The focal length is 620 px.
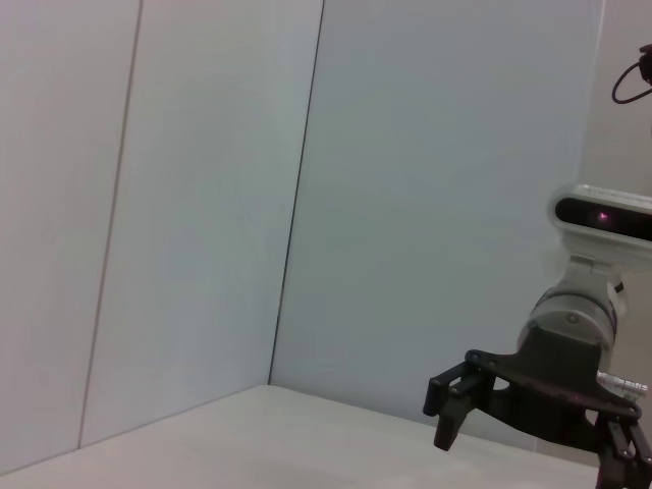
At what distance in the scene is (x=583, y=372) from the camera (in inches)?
14.78

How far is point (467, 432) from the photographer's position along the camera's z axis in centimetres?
83.8

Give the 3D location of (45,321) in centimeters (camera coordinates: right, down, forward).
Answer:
(-22.8, 6.2, 52.1)

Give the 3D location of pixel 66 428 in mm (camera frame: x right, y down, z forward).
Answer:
(-227, 163, 564)

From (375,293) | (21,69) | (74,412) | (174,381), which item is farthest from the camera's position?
(375,293)

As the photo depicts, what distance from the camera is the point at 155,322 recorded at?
0.66m

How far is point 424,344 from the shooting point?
87.0cm

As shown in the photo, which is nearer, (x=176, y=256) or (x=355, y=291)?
(x=176, y=256)

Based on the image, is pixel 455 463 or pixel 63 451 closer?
pixel 63 451

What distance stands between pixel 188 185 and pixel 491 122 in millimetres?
438

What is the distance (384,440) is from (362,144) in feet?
1.41

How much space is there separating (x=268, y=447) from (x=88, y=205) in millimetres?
315

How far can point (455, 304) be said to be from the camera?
2.829 feet

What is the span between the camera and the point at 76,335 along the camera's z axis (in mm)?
558

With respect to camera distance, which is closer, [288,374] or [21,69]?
[21,69]

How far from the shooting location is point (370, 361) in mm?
895

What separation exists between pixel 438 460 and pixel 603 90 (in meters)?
1.36

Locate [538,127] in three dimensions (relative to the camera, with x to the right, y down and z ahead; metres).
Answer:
(0.298, -0.163, 0.851)

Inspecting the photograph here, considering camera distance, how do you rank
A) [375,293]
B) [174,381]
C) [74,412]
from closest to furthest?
[74,412] < [174,381] < [375,293]

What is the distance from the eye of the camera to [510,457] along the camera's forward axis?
76.6cm

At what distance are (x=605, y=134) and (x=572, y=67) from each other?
0.98 meters

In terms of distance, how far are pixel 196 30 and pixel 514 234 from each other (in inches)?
19.16

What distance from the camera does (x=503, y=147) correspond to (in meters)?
0.86
